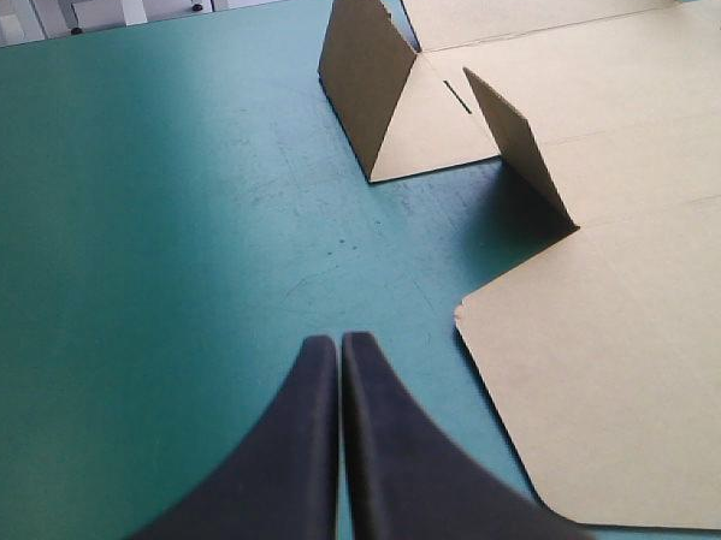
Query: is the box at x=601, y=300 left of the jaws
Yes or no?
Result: no
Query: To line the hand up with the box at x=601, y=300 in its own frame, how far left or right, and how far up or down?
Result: 0.157 m right and 0.094 m down
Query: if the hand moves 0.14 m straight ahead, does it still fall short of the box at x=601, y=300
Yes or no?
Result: yes
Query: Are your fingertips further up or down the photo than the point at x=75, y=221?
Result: down
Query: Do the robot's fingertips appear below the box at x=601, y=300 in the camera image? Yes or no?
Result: yes
